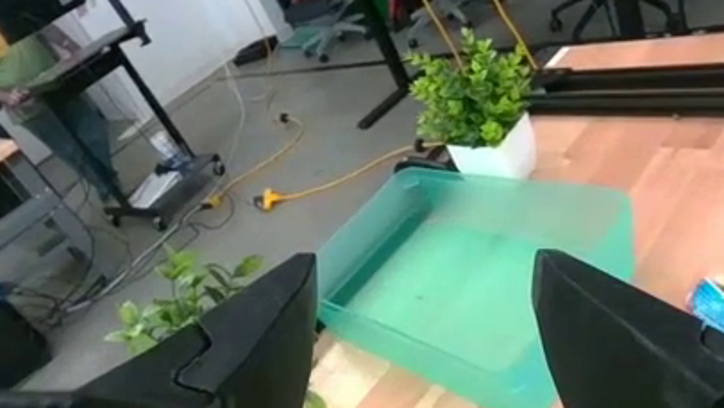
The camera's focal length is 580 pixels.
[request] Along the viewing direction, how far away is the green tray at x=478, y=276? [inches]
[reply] 21
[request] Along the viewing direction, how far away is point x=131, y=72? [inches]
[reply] 130
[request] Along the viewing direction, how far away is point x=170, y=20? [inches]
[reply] 189
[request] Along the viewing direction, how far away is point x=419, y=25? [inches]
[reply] 157
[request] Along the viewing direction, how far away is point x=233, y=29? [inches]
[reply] 201
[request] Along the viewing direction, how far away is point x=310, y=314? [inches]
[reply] 4
